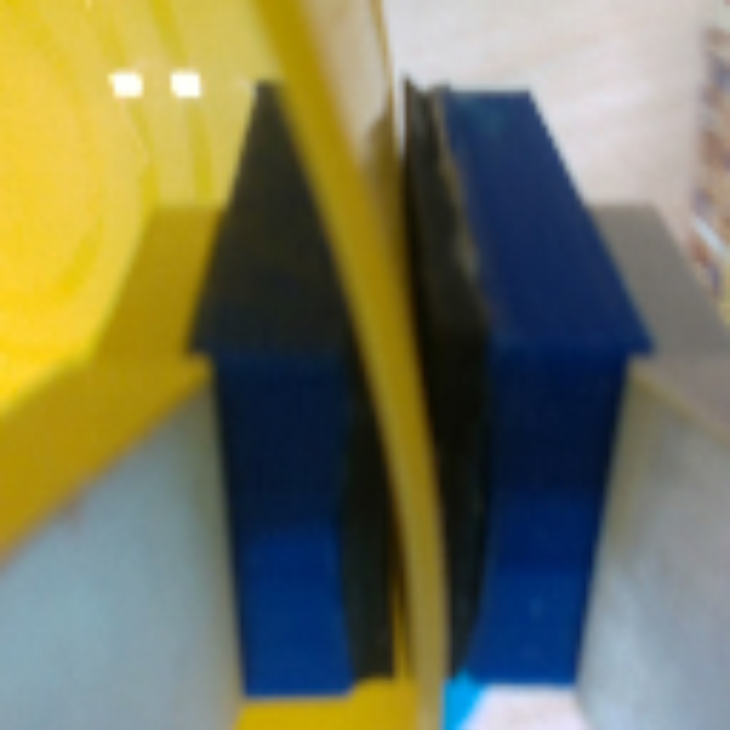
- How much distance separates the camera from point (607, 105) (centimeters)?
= 22.7
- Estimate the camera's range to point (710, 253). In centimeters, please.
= 25.0
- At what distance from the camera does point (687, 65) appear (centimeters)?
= 22.6
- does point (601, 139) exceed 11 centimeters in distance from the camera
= Yes
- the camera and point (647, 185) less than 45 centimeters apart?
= Yes
